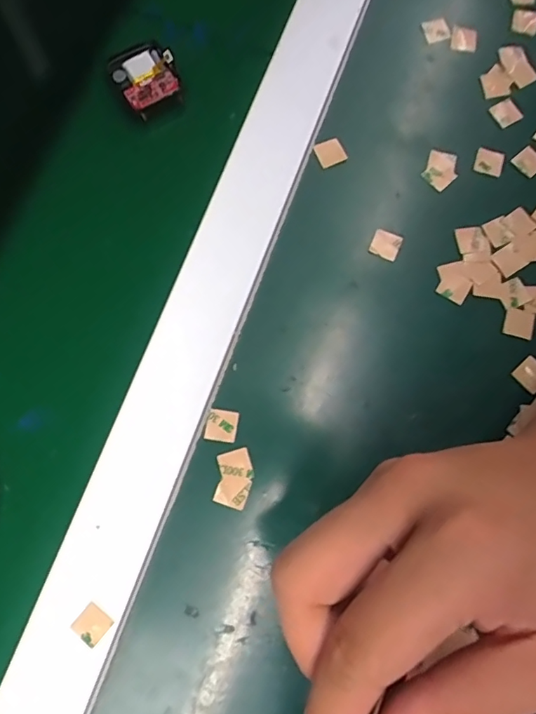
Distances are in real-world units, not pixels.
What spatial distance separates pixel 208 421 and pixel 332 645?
0.137 meters

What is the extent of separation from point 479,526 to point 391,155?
243mm

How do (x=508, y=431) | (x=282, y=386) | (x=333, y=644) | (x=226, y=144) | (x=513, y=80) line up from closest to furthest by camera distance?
(x=333, y=644)
(x=508, y=431)
(x=226, y=144)
(x=513, y=80)
(x=282, y=386)

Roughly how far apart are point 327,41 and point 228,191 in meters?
0.110

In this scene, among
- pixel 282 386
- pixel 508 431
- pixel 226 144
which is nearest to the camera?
pixel 508 431

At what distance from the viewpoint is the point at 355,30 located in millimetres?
320

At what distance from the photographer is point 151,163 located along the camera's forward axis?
30.5 centimetres

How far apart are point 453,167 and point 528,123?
0.260 feet

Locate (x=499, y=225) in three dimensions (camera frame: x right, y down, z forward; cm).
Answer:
(13.2, -7.5, 29.8)

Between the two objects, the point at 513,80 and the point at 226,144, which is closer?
the point at 226,144

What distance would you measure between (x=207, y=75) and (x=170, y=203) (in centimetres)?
8.2

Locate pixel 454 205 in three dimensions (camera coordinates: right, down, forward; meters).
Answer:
(0.111, -0.090, 0.310)

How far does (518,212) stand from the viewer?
0.299 m

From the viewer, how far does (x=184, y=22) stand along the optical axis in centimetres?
32.2

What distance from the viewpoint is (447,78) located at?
339mm

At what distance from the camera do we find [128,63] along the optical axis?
0.310m

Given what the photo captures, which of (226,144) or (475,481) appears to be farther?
(226,144)

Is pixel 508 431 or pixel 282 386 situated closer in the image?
pixel 508 431

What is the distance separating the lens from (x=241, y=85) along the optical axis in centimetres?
30.4

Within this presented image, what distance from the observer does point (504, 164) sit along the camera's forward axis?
0.305 metres

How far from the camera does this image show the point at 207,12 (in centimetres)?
32.4

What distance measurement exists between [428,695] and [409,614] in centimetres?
3.2

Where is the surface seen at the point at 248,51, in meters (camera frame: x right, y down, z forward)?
(-0.012, -0.181, 0.311)
